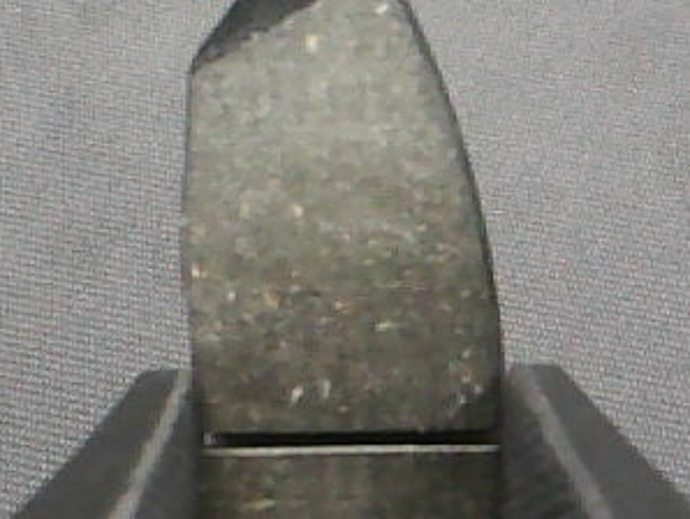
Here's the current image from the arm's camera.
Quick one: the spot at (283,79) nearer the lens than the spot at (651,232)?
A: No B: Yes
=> B
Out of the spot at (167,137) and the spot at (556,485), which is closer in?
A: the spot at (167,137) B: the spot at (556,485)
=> B
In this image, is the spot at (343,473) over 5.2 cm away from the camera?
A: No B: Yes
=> B
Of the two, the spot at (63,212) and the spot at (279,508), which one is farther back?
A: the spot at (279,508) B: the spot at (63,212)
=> B
